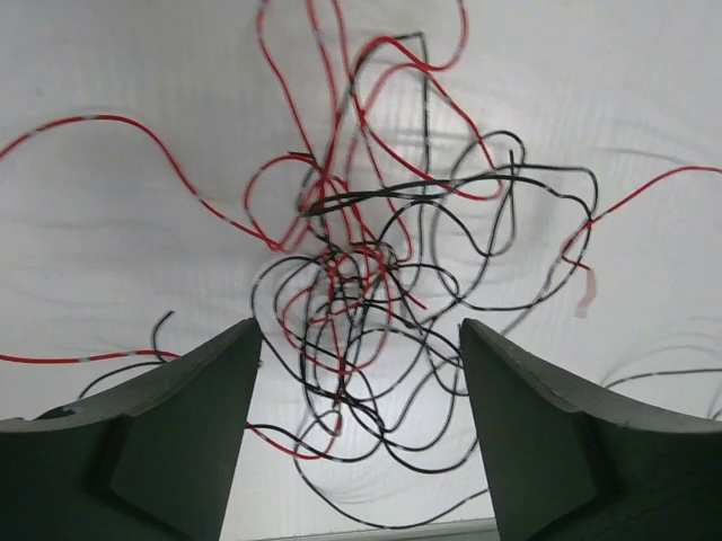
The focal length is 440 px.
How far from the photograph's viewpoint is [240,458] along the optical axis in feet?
0.759

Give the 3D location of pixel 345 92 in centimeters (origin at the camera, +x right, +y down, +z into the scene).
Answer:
(-0.1, -7.2, 16.4)

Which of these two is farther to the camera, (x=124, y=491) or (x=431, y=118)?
(x=431, y=118)

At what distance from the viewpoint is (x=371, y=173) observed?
0.178m

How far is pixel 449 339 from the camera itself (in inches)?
8.48

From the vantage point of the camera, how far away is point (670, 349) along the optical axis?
23.8 centimetres

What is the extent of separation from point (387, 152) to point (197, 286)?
0.097m

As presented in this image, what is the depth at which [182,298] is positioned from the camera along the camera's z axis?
0.189 m

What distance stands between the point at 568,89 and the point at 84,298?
0.218 metres

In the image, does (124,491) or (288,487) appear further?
(288,487)

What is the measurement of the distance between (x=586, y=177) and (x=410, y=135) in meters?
0.084

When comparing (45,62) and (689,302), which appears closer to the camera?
(45,62)

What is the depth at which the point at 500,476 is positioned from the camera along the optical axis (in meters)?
0.107

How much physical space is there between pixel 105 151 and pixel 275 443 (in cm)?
15.5

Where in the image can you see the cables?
[384,282]

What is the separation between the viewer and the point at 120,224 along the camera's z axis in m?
0.173

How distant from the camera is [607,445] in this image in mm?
59

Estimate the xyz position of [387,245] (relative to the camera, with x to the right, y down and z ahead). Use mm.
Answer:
(16, -17, 191)
